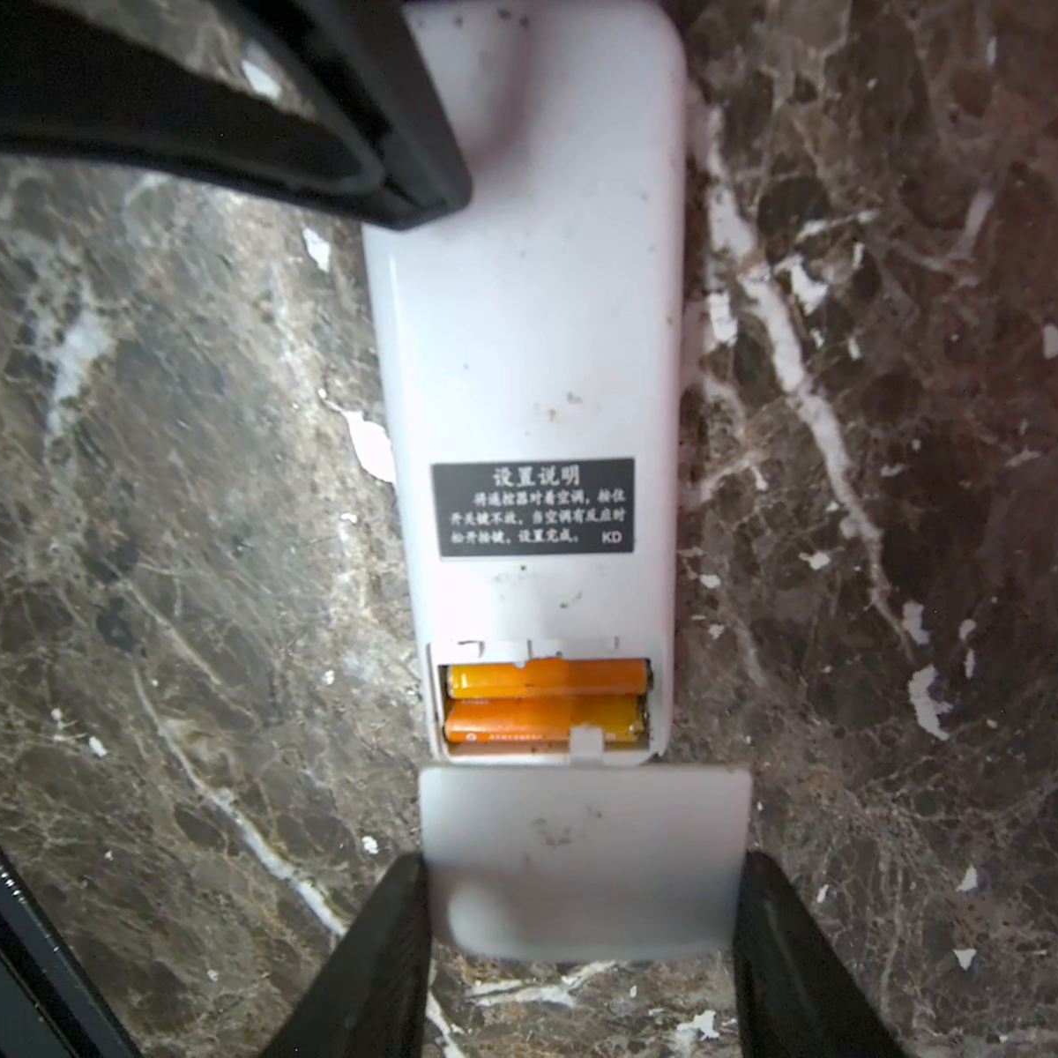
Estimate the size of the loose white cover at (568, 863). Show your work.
Physical span ≈ 4.7 cm
Edge pixels: (427, 863), (741, 863)
Span in pixels = 741 − 427 = 314 px
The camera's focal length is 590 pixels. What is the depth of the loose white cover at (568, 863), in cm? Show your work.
Distance = focal length × physical span / span in pixels = 590 × 4.7 / 314 = 8.8 cm
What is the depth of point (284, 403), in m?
0.123
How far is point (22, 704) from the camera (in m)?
0.146
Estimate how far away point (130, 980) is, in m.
0.177
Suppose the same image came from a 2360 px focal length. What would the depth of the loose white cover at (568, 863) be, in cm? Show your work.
Distance = focal length × physical span / span in pixels = 2360 × 4.7 / 314 = 35.3 cm
